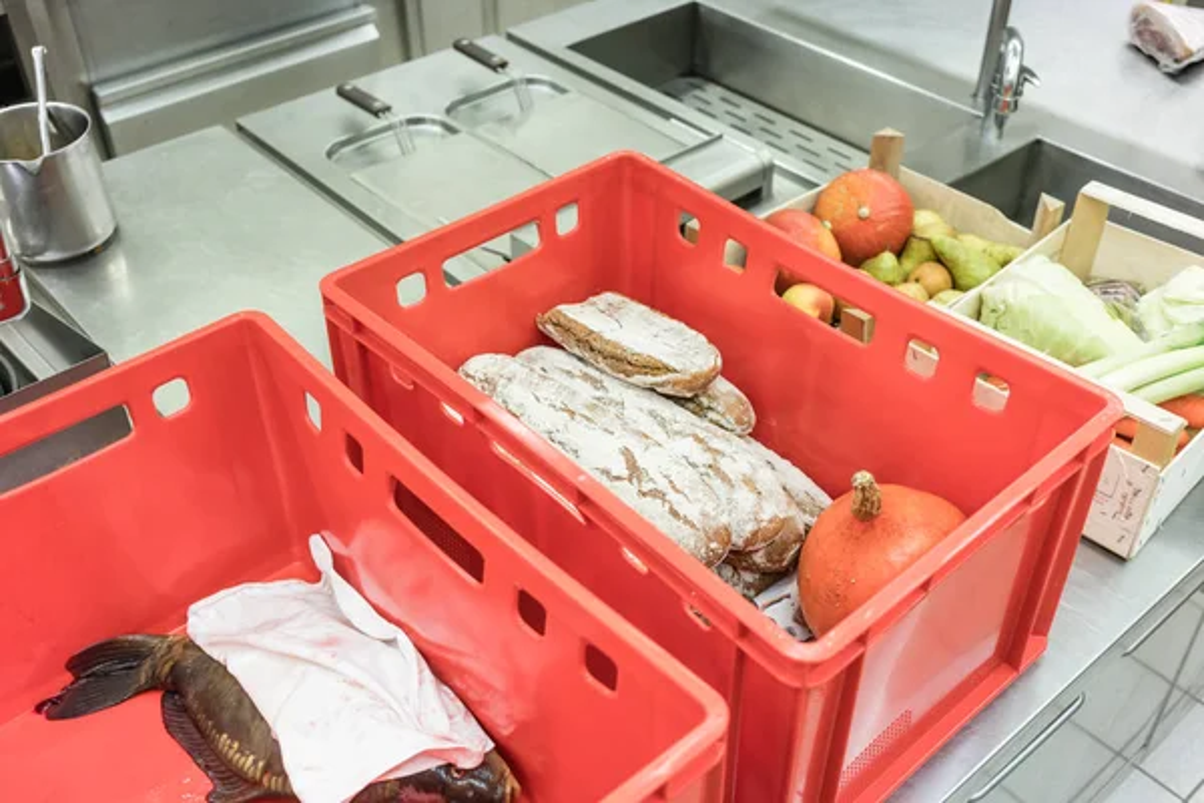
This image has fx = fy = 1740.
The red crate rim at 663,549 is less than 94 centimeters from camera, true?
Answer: No.
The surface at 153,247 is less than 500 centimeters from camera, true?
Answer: Yes.
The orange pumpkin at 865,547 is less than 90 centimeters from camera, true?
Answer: No.
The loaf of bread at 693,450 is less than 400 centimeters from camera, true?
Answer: Yes.
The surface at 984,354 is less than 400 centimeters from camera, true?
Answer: Yes.
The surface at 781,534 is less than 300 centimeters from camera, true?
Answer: Yes.
